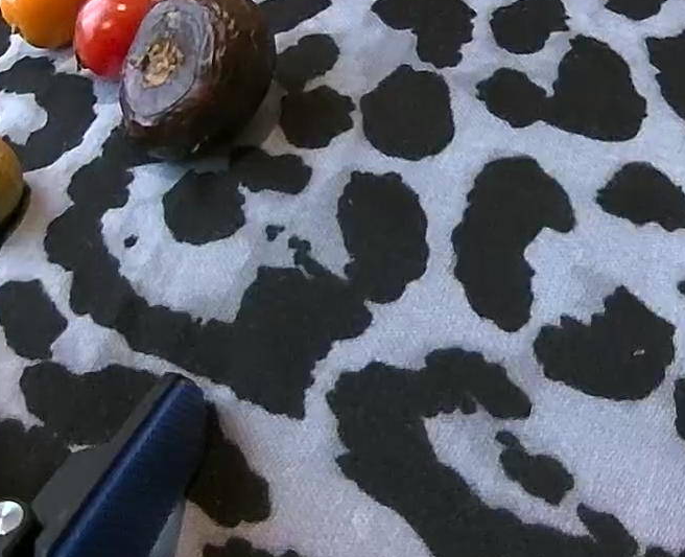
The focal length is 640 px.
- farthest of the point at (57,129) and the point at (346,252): point at (57,129)
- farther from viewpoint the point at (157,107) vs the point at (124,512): point at (157,107)
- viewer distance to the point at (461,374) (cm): 11
